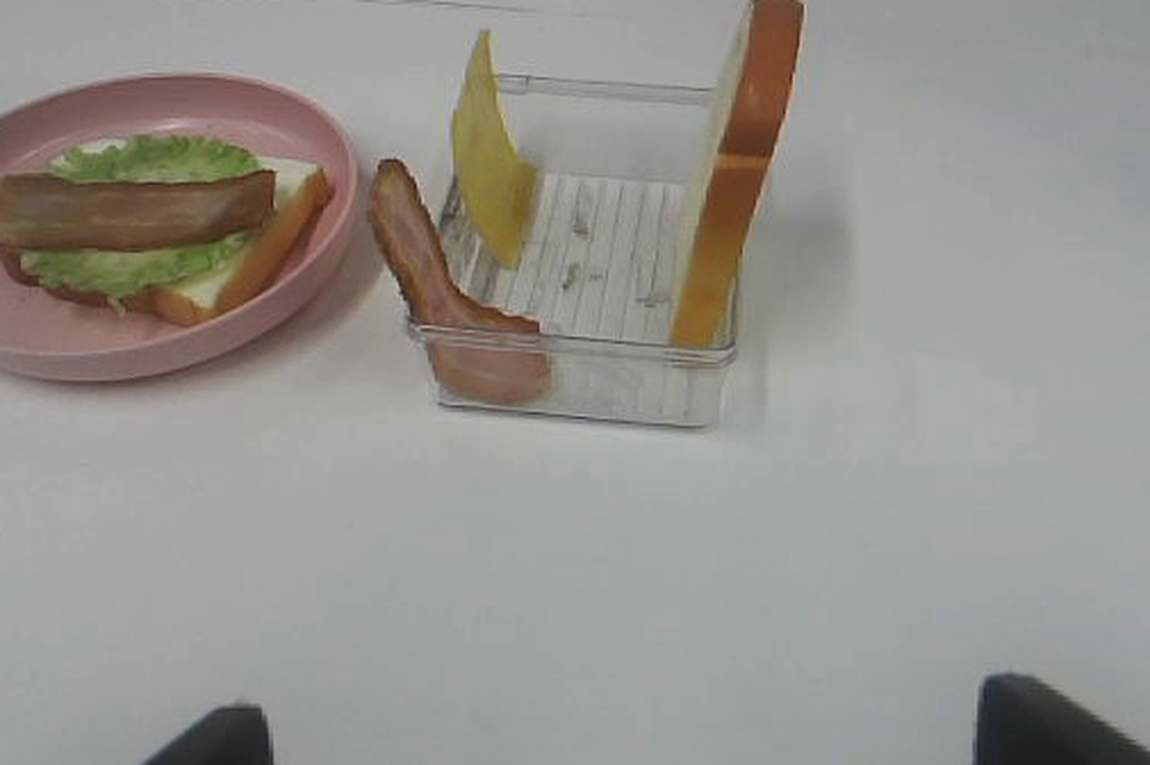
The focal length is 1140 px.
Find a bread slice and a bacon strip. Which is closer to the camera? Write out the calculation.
Bread slice: at (752, 94), depth ≈ 40.7 cm
Bacon strip: at (33, 208), depth ≈ 51.3 cm
Compare the depths: 40.7 < 51.3
Closer to the camera: bread slice
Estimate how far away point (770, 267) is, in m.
0.546
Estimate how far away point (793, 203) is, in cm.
57.6
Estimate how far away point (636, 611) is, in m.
0.419
